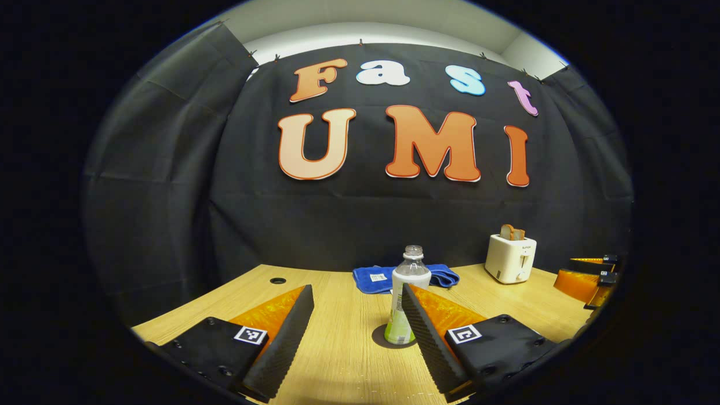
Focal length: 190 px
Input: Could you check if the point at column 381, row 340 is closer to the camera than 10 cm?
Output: no
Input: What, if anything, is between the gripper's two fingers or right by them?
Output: A clear plastic bottle
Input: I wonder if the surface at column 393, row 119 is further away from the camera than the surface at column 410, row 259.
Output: yes
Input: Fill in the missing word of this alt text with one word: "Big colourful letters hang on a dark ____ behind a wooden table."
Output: Curtain
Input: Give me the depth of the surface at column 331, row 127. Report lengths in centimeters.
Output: 61.3 cm
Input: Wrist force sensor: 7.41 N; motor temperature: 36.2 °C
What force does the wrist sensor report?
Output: 7.41 N
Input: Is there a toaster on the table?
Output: Yes, there is a toaster on the table.
